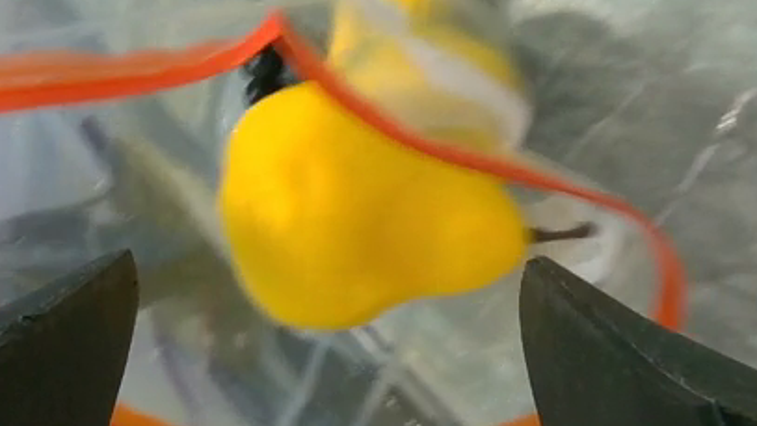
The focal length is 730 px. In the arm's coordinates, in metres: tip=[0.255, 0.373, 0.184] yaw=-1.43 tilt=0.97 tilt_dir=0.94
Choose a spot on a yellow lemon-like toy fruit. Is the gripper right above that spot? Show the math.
Yellow lemon-like toy fruit: at (354, 213)
Spot straight below the gripper: (680, 148)
Offset right in the image ≈ -0.046 m
Offset up in the image ≈ -0.010 m
Image right, in the arm's axes = (cos(yaw), sin(yaw)) = (cos(-1.43), sin(-1.43)) = (0.140, -0.990)
Image up, in the arm's axes = (-sin(yaw), cos(yaw)) = (0.990, 0.140)
Move = offset right × image right + offset up × image up = -0.046 × (0.140, -0.990) + (-0.010) × (0.990, 0.140) = (-0.016, 0.044) m
Goal = tip + move = (0.255, 0.373) + (-0.016, 0.044) = (0.239, 0.417) m
Length of the move = √((-0.016)² + 0.044²) = 0.047 m
Lined up (within 0.02 m)? 0.047 ≥ 0.02, so no
